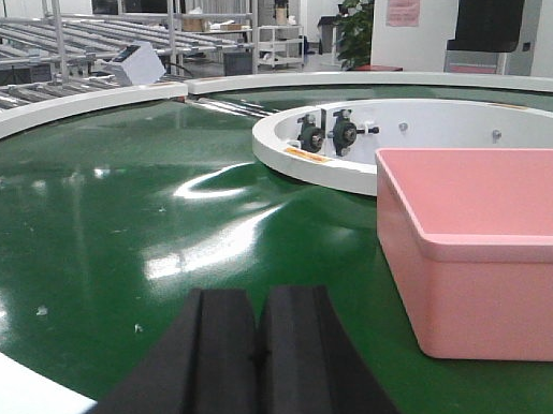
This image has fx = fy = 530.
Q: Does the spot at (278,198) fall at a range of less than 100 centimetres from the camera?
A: Yes.
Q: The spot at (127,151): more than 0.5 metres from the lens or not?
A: Yes.
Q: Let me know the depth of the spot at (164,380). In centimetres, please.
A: Roughly 8.9 centimetres.
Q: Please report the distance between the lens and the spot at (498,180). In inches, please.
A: Roughly 22.5 inches.
